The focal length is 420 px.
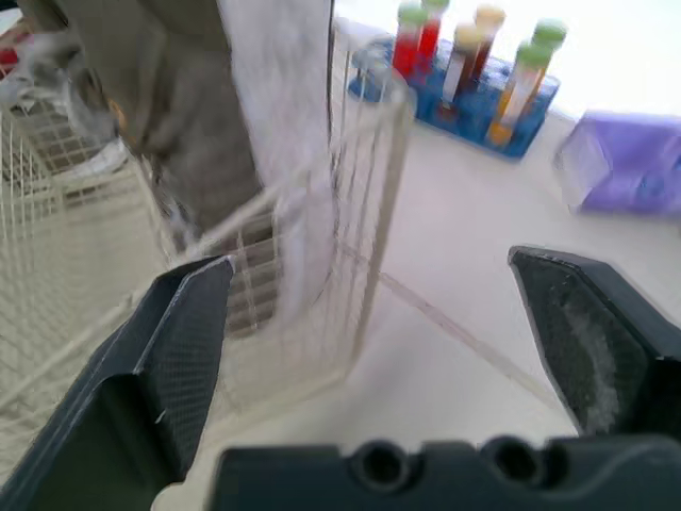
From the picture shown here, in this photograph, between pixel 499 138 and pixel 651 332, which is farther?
pixel 499 138

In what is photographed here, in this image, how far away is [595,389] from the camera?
0.231 feet

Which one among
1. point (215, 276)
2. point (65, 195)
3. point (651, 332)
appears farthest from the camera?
point (65, 195)

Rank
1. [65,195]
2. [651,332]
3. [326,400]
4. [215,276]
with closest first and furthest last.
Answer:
[651,332] → [215,276] → [326,400] → [65,195]

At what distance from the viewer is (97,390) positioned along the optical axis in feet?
0.190

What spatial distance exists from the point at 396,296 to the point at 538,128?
10.26 inches

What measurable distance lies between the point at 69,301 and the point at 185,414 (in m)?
0.311

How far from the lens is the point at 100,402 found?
0.058 meters

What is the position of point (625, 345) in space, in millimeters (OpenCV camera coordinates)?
(44, 14, 63)

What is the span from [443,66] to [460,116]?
6.7 centimetres

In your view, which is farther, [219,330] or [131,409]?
[219,330]

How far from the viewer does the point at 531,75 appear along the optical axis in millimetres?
412

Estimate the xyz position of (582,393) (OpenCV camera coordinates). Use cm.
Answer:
(4.4, 2.5, 7.4)

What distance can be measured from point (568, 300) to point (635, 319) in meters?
0.015

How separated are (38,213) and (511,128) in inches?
18.57

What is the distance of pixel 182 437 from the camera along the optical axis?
0.069 m

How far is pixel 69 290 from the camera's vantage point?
32.8cm

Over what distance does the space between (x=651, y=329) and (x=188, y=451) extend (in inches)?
3.04

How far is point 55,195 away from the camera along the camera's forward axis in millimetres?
387

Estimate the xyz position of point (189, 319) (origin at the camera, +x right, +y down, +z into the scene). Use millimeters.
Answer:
(-28, 12, 76)

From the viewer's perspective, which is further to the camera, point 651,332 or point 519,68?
point 519,68

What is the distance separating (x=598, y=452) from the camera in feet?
0.161

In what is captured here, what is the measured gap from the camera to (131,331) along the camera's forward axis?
67 millimetres
